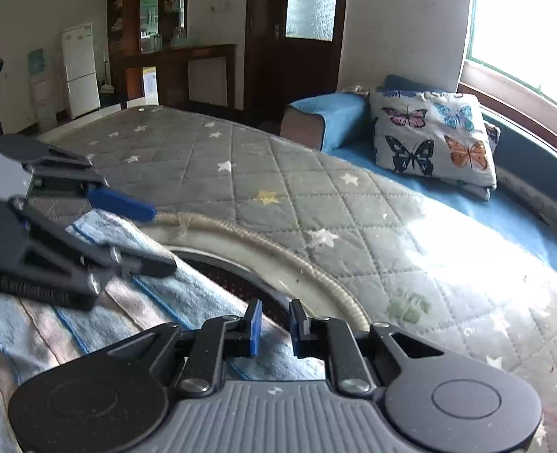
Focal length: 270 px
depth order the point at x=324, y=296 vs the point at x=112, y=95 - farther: the point at x=112, y=95
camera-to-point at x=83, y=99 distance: 113.2 in
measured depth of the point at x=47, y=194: 5.1 in
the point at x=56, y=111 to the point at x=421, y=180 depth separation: 70.2 in
